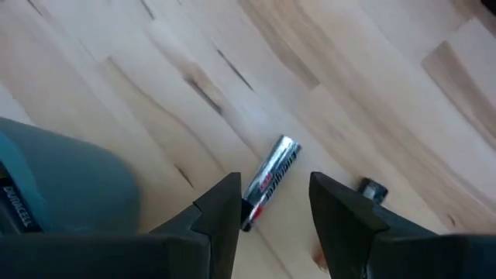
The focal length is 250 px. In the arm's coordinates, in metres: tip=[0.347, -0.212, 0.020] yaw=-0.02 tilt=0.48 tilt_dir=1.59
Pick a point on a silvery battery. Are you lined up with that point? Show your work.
Silvery battery: pixel (266, 182)
Where the gripper would land: (273, 181)
Offset right in the image ≈ -0.003 m
Offset up in the image ≈ 0.000 m
Image right, in the arm's axes = (cos(yaw), sin(yaw)) = (cos(-0.02), sin(-0.02)) = (1.000, -0.020)
Image up, in the arm's axes = (-sin(yaw), cos(yaw)) = (0.020, 1.000)
Move = offset right × image right + offset up × image up = -0.003 × (1.000, -0.020) + 0.000 × (0.020, 1.000) = (-0.003, 0.000) m
Target = tip + move = (0.347, -0.212) + (-0.003, 0.000) = (0.344, -0.212) m
Length of the move = √((-0.003)² + 0.000²) = 0.003 m
Lined up (within 0.02 m)? 0.003 < 0.02, so yes
